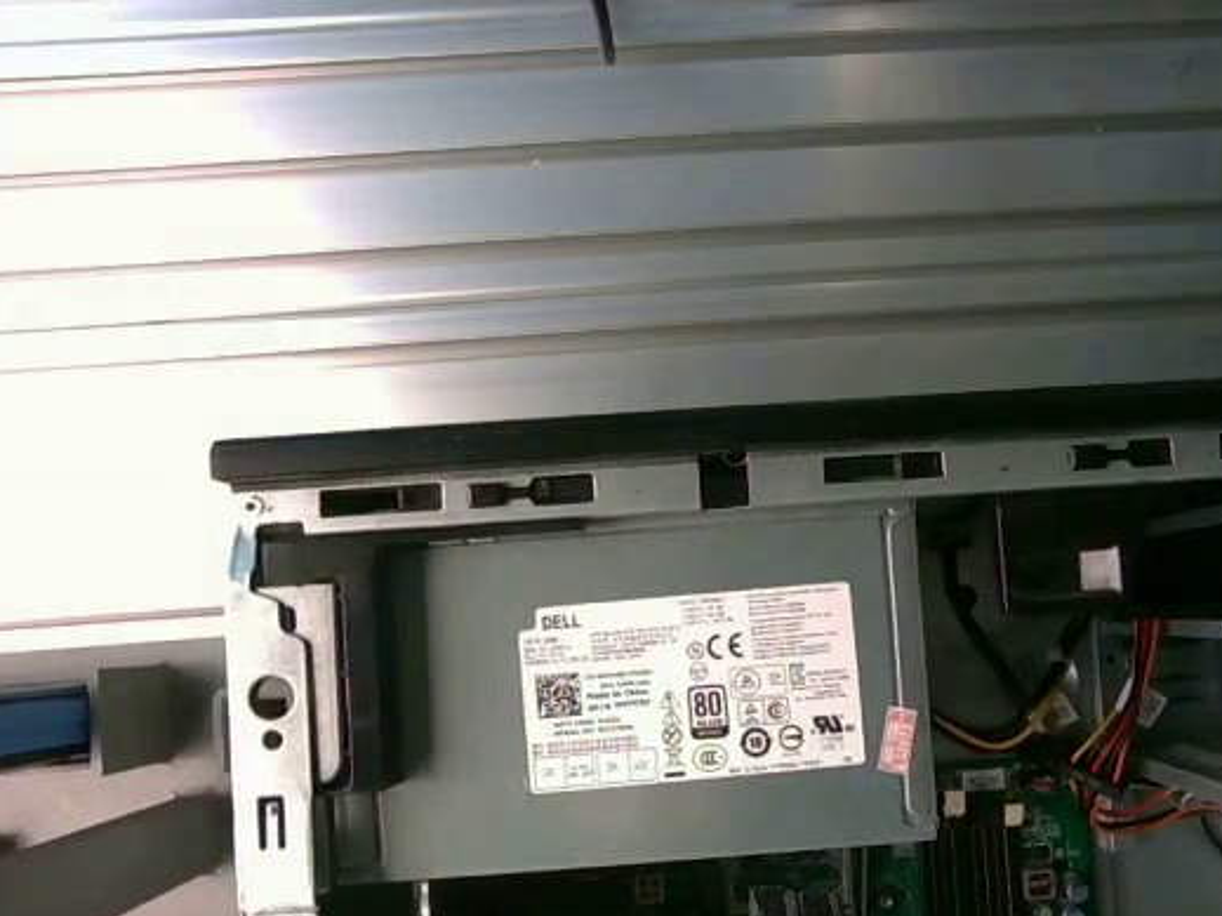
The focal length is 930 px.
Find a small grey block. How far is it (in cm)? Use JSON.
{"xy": [133, 709], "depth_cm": 33.9}
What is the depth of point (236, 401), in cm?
37.2
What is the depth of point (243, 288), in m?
0.374
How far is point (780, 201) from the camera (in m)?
0.381
